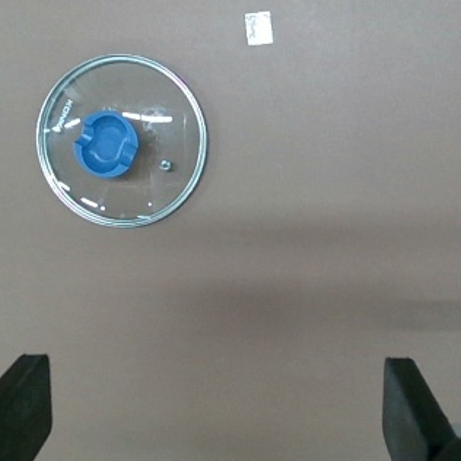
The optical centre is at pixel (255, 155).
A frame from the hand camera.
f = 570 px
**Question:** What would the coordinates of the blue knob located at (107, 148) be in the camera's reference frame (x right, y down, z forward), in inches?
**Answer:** (-5.4, -0.3, 20.5)

